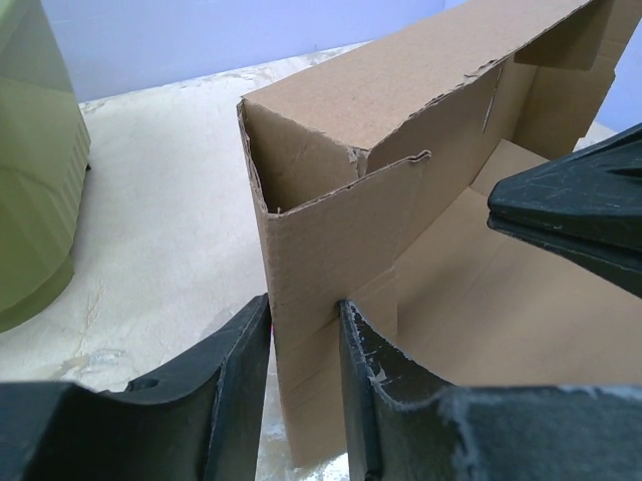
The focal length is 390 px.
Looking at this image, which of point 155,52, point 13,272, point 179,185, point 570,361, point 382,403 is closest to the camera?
point 382,403

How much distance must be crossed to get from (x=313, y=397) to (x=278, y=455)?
79 millimetres

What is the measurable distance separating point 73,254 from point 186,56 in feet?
1.06

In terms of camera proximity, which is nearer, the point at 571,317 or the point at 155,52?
the point at 571,317

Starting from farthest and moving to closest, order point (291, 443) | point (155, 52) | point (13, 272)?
point (155, 52), point (13, 272), point (291, 443)

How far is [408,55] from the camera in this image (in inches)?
6.30

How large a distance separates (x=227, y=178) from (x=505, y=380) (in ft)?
0.97

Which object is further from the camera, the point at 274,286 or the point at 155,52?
the point at 155,52

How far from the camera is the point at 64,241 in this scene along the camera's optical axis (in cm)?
27.1

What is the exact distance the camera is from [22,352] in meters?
0.26

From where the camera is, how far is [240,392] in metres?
0.10

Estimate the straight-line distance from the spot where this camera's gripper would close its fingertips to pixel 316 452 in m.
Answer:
0.10

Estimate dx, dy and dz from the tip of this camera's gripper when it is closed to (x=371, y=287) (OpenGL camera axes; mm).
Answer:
(25, 8, -1)

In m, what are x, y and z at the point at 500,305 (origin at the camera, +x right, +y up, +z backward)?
(0.130, -0.046, -0.293)

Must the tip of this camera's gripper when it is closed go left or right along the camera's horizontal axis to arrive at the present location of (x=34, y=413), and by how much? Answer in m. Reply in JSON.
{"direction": "left", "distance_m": 0.016}

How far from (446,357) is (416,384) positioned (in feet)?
0.68

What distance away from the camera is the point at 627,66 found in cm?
50.7

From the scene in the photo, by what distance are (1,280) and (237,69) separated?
16.65 inches

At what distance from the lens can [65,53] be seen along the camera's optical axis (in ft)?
1.43

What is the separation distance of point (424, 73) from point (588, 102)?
0.27 m

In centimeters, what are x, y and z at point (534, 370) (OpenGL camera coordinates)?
(13.8, -8.5, -26.0)

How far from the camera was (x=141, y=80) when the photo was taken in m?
0.50

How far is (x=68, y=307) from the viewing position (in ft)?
0.92

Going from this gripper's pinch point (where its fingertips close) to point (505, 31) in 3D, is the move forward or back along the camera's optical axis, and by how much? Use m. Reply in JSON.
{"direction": "forward", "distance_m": 0.025}

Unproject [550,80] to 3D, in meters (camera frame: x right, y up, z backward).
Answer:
(0.194, 0.142, -0.338)

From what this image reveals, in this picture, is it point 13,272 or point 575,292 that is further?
point 575,292

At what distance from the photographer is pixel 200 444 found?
6.5 cm
